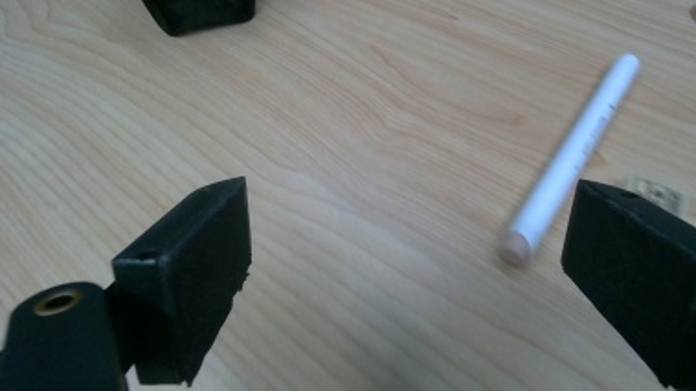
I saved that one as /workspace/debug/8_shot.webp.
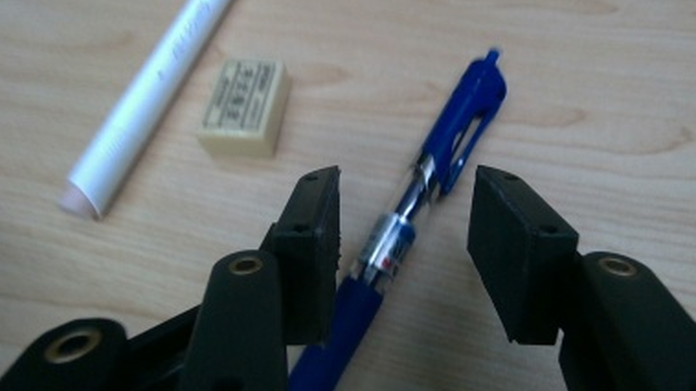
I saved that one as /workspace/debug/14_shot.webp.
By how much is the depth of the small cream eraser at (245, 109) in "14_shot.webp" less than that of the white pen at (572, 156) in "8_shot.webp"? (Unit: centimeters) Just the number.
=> 4.7
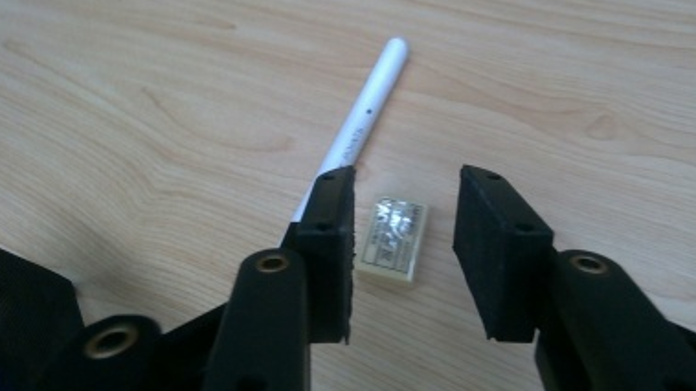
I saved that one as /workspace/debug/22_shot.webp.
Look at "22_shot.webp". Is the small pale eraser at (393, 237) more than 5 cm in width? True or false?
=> false
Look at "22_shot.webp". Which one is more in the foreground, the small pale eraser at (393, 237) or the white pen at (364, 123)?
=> small pale eraser
